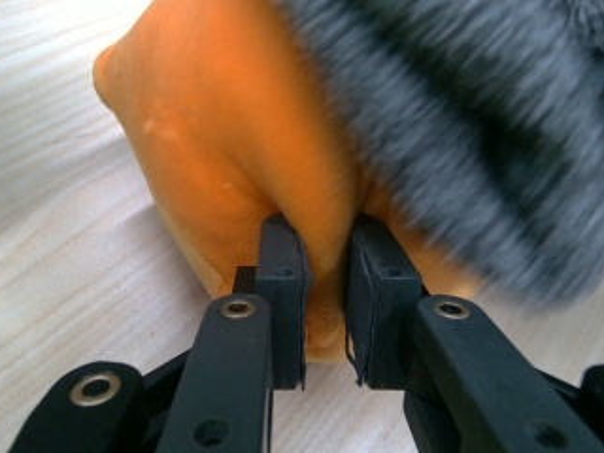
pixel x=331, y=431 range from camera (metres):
0.132
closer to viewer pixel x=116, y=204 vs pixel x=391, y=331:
pixel x=391, y=331
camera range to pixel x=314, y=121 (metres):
0.083
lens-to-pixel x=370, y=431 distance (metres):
0.134
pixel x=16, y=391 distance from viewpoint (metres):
0.119
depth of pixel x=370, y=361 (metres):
0.081
